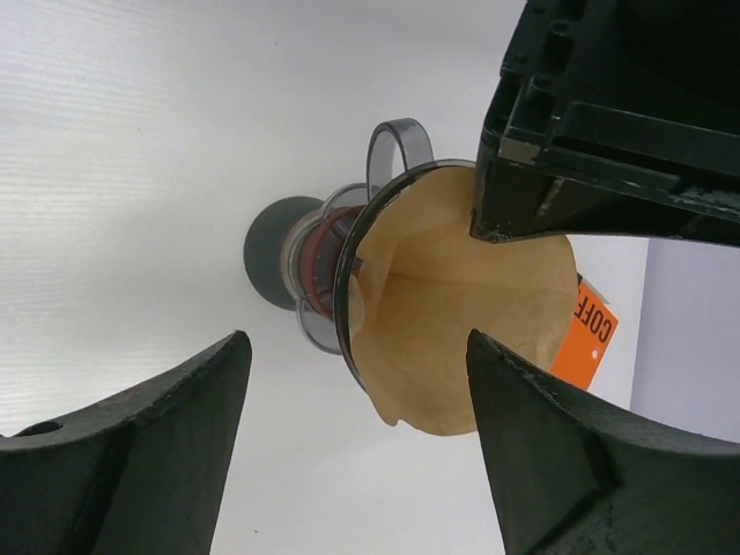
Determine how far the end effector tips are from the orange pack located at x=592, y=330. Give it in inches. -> ~15.1 inches
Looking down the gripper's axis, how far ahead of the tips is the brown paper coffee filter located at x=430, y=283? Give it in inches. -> ~2.2 inches
